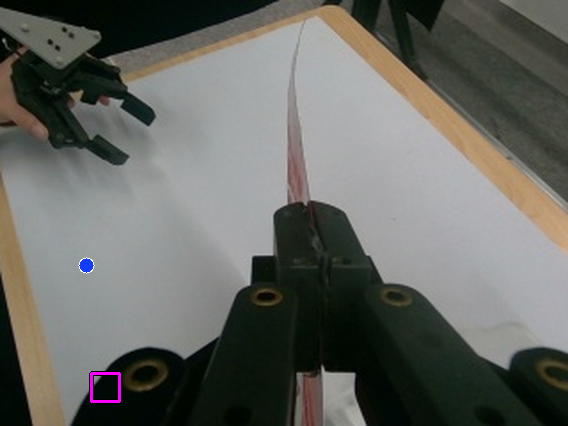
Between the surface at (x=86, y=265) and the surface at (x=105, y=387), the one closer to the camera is the surface at (x=105, y=387).
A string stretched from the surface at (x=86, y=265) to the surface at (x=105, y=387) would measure 0.390 m.
